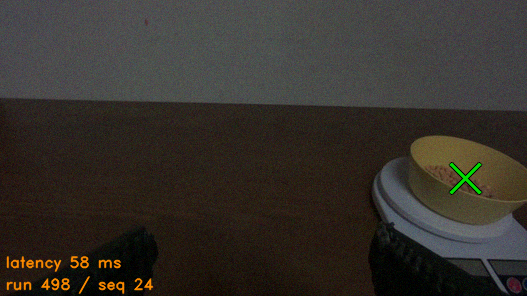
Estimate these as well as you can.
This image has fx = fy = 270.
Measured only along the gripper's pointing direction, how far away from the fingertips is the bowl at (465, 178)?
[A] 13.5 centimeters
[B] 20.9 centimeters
B
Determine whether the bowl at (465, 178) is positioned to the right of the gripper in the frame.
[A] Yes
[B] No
A
